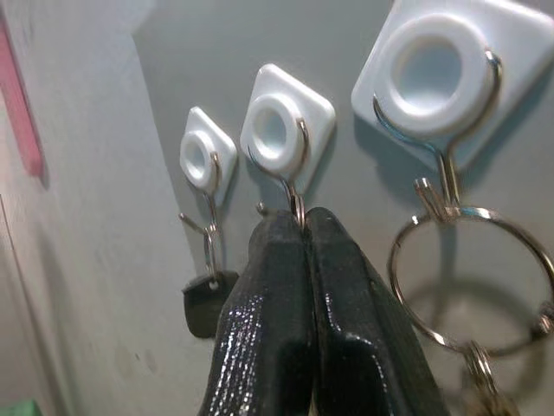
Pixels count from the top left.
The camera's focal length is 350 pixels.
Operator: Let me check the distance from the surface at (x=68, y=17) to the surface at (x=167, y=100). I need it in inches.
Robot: 7.0 in.
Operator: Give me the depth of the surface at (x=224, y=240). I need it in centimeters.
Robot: 18.2 cm.
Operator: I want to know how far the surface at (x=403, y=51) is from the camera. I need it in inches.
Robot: 3.3 in.
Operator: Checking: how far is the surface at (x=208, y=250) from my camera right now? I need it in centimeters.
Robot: 19.4 cm.
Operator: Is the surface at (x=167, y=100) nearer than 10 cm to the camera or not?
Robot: No.
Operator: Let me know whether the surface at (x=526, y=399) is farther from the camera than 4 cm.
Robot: Yes.
